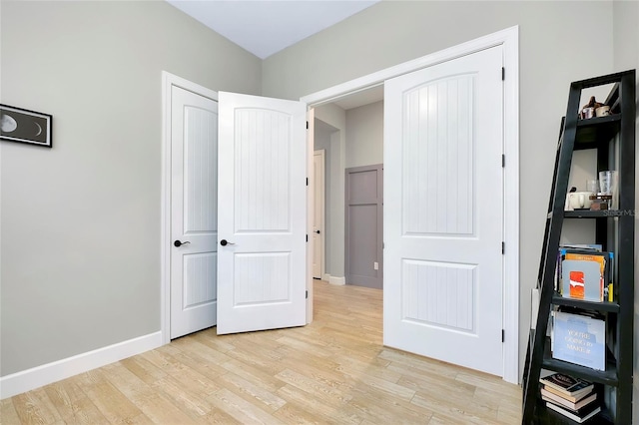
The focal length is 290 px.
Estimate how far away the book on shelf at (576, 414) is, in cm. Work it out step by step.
Endpoints: (546, 406), (601, 407)
True size ≈ 24.9 cm
Size in the image = √((601 - 546)² + (407 - 406)²) = 55 px
Depth = focal length · true size / size in the image = 290 · 24.9 / 55 = 131.3 cm
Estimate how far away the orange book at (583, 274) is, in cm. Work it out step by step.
Endpoints: (583, 253), (583, 300)
True size ≈ 20.1 cm
Size in the image = 300 - 253 = 47 px
Depth = focal length · true size / size in the image = 290 · 20.1 / 47 = 124.0 cm
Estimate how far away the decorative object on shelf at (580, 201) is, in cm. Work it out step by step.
Endpoints: (566, 201), (592, 201)
True size ≈ 12.8 cm
Size in the image = 592 - 566 = 26 px
Depth = focal length · true size / size in the image = 290 · 12.8 / 26 = 142.8 cm
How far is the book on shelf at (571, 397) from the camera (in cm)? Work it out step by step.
Endpoints: (543, 389), (593, 389)
True size ≈ 22.3 cm
Size in the image = 593 - 543 = 50 px
Depth = focal length · true size / size in the image = 290 · 22.3 / 50 = 129.3 cm
